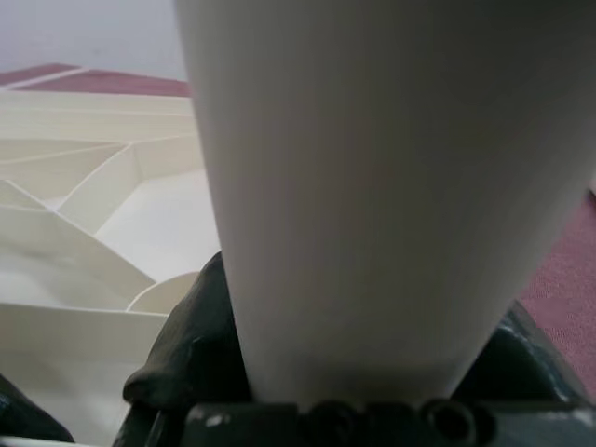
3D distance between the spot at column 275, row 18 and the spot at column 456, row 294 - 0.048 m
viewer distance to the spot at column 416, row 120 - 0.046 m
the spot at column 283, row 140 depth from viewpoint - 0.051 m
